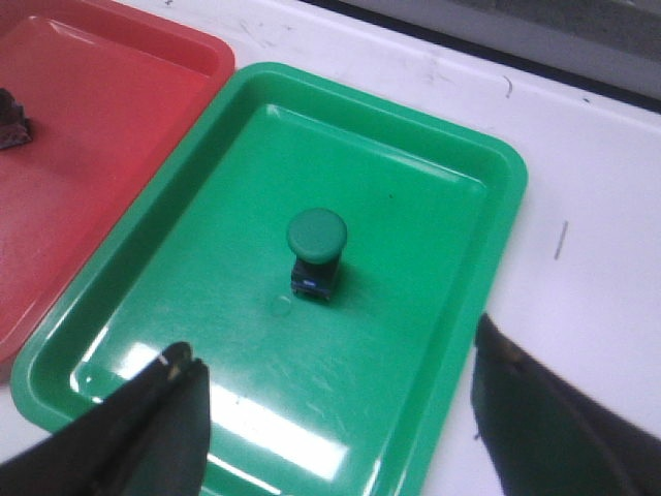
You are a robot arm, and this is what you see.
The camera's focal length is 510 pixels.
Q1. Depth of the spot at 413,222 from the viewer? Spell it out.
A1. forty centimetres

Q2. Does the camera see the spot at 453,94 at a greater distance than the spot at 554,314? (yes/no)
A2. yes

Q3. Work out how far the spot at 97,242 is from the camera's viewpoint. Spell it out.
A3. thirty-six centimetres

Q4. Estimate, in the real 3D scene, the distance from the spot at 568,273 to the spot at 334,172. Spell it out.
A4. twenty centimetres

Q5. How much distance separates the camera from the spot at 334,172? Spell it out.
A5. forty-two centimetres

